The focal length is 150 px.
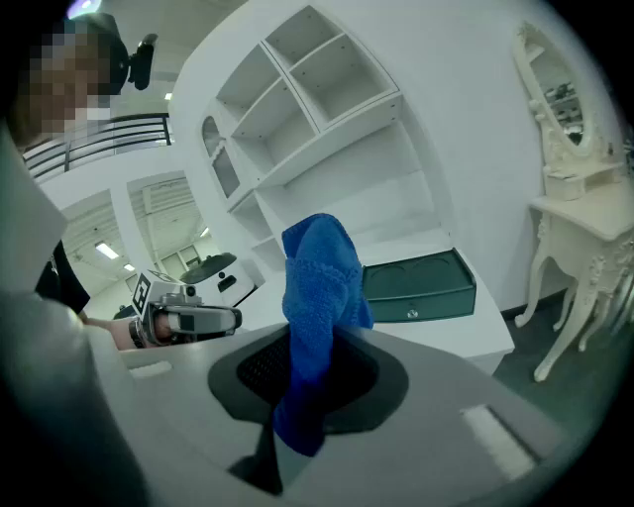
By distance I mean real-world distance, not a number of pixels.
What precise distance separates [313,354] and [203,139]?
1.180 meters

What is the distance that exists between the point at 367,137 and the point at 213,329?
32.18 inches

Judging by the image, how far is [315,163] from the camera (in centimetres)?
71.0

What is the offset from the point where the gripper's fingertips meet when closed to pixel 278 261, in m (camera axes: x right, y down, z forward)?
(-0.238, 0.026, 0.857)

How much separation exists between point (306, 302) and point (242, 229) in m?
0.914

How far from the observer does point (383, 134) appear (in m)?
0.527

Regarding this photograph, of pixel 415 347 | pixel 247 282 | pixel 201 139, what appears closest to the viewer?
pixel 415 347

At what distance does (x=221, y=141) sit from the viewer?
23.75 inches

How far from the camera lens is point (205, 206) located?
142.3 centimetres

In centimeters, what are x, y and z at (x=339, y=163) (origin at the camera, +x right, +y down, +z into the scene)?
(11.4, -42.7, 67.7)

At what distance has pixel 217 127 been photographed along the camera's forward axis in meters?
0.576

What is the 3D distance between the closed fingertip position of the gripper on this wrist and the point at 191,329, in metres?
0.156

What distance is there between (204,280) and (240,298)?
0.314 m

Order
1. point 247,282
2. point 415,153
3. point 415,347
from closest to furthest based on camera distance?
point 415,347 → point 415,153 → point 247,282

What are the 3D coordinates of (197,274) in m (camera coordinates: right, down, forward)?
(-0.888, 0.187, 0.943)

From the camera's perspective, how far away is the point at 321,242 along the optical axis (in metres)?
0.109

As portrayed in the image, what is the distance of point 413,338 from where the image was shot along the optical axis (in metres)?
0.231

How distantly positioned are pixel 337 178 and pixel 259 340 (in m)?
0.778

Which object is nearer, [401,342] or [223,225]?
[401,342]

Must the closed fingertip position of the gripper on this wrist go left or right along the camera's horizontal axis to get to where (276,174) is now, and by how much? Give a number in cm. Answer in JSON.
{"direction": "left", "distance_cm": 17.1}

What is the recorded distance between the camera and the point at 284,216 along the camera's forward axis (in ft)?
2.633

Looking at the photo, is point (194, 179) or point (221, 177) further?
point (194, 179)

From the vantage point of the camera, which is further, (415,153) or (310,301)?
(415,153)

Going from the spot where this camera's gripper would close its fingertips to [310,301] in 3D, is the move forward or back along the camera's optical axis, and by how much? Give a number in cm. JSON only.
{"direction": "back", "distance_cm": 2.2}

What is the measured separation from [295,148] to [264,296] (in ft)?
2.696

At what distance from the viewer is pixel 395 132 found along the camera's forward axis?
1.642 feet

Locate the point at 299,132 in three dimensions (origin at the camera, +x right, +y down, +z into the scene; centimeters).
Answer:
(-8.8, -62.9, 67.5)
